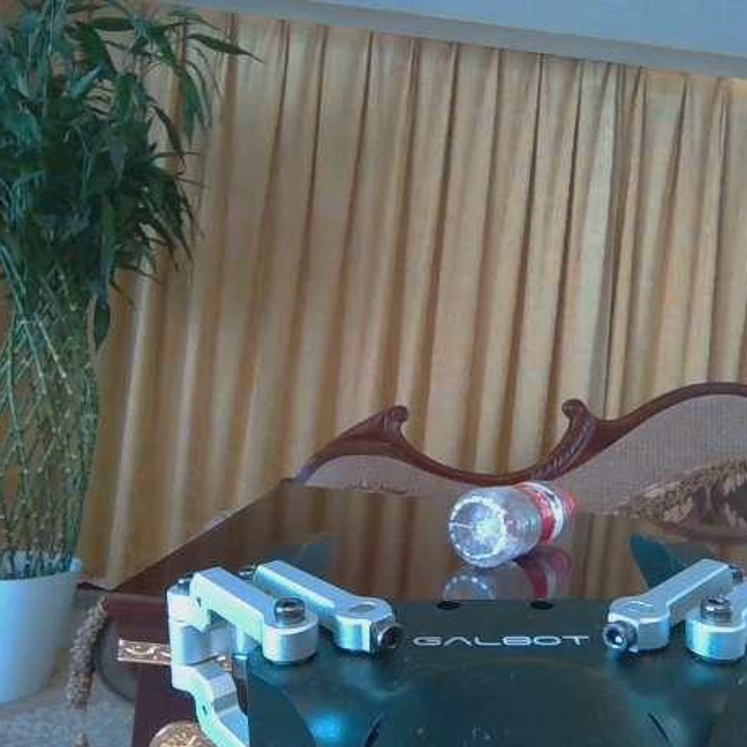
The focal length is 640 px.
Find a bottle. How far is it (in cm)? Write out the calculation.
Position in the image: (501, 522)
Edge pixels: (506, 486), (516, 557)
Size in pixels = √((516 - 506)² + (557 - 486)²) = 72 px
Real size ≈ 5.8 cm
Depth = focal length × real size / size in pixels = 640 × 5.8 / 72 = 51.6 cm
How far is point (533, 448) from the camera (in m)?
2.507
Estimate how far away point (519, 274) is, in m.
2.540
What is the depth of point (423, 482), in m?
1.922
